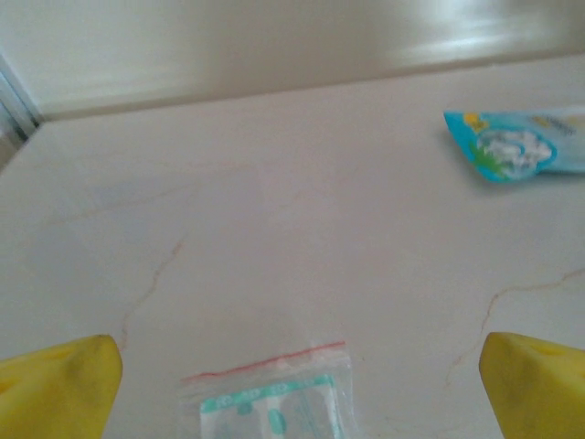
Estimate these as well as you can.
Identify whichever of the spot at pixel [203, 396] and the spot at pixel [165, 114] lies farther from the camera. the spot at pixel [165, 114]
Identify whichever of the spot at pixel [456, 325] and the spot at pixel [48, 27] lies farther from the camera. the spot at pixel [48, 27]
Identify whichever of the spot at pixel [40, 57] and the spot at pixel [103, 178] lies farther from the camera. the spot at pixel [40, 57]
